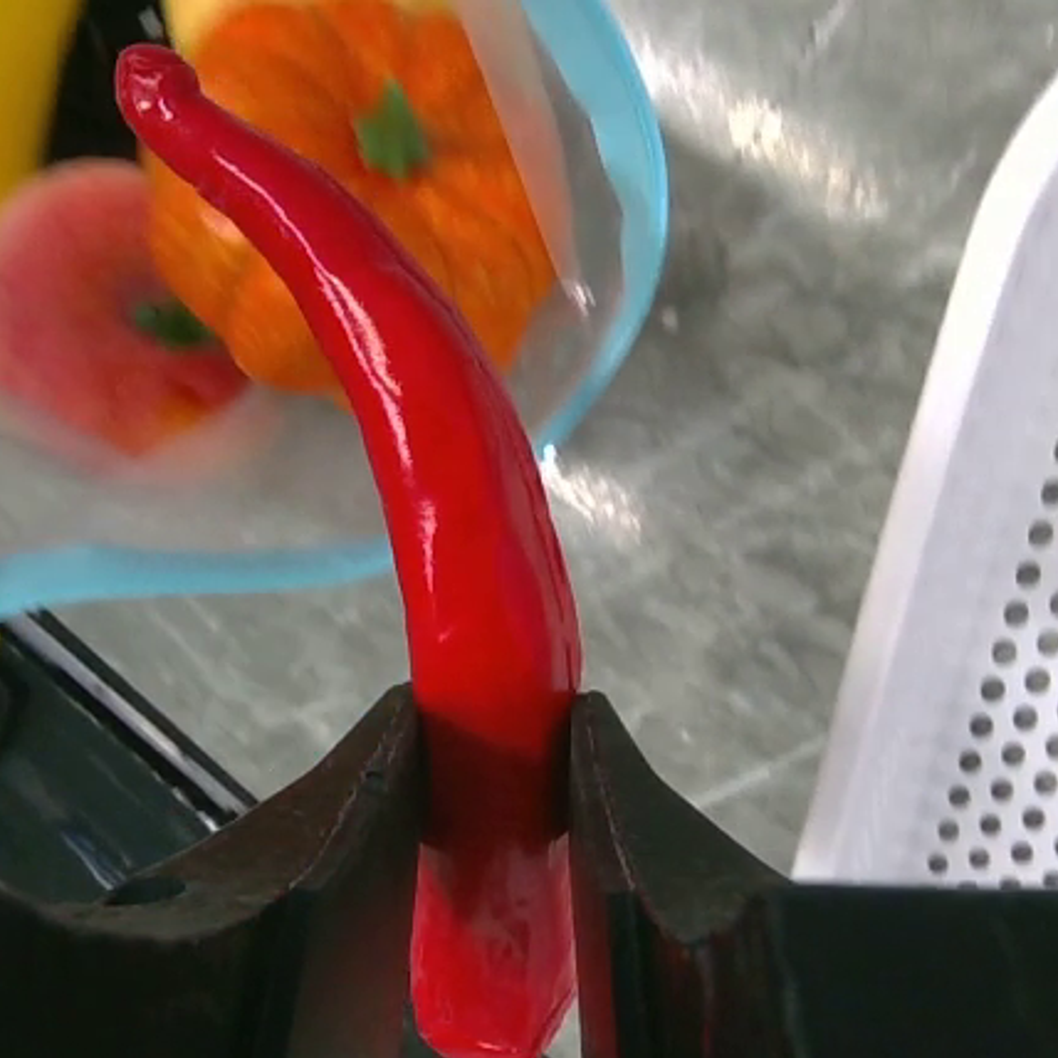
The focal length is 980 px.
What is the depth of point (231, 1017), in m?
0.05
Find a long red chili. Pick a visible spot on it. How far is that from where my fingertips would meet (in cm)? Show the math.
Where the fingertips would meet: at (495, 708), depth ~ 14.9 cm
Long red chili: at (480, 569), depth ~ 12.5 cm
Forward = object depth - fingertip depth = 12.5 - 14.9 = -2.4 cm
Right of the fingertips ~ -0.1 cm
Down from the fingertips ~ -2.1 cm
Distance = sqrt(forward**2 + right**2 + down**2) = sqrt((-2.4)**2 + (-0.1)**2 + (-2.1)**2) = 3.2 cm
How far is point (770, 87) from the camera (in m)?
0.28
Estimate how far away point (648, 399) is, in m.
0.31
